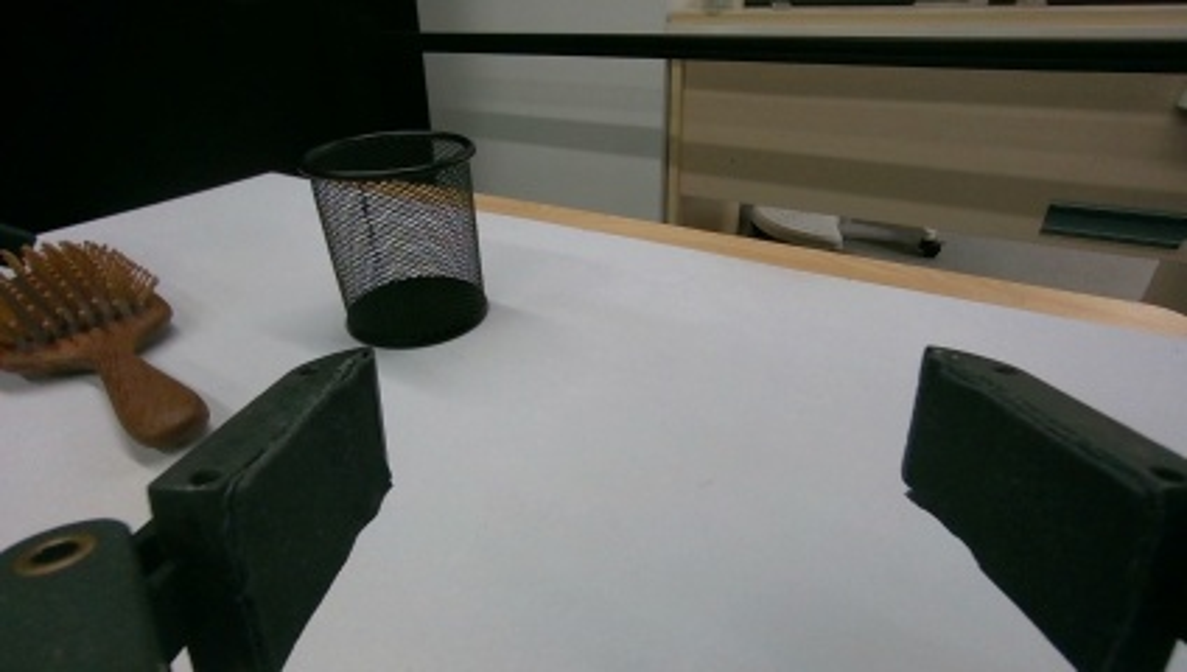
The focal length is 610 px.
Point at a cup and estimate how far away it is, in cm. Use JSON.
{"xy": [398, 239], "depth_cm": 30.4}
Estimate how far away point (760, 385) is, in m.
0.294
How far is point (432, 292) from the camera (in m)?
0.324
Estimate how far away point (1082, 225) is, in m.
1.169
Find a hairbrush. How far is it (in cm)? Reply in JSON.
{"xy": [82, 320], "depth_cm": 32.5}
